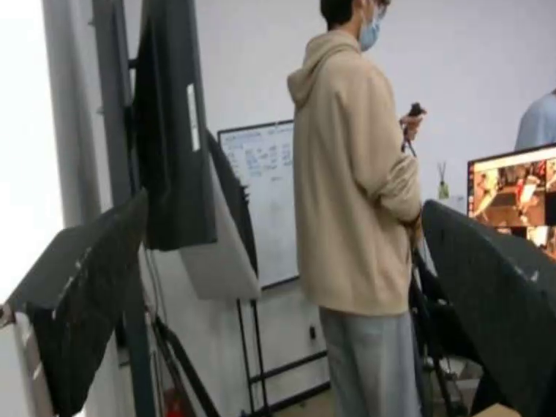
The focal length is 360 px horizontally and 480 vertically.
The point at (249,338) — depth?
roughly 279 cm
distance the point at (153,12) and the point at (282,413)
roughly 263 cm
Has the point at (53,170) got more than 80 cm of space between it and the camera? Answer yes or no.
no
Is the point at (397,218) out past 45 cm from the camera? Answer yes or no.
yes
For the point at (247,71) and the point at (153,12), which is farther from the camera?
the point at (247,71)
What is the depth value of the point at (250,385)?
roughly 257 cm
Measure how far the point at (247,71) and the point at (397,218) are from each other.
roughly 222 cm
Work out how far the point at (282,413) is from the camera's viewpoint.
roughly 283 cm
